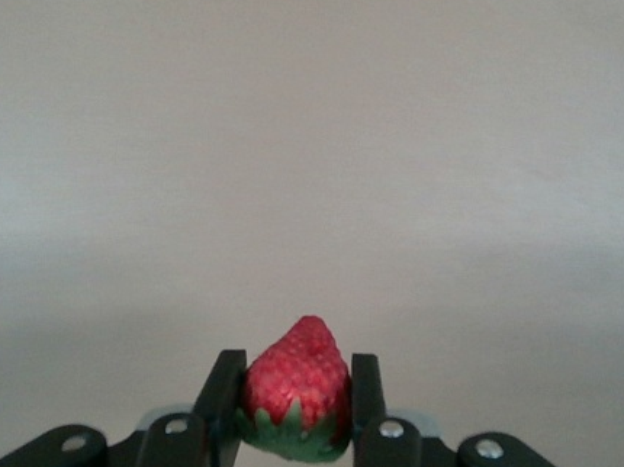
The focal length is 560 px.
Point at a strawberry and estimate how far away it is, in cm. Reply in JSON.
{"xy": [296, 387], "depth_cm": 13.3}
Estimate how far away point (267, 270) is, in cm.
33.3
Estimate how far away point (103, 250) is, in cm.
32.6
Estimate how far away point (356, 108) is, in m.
0.344
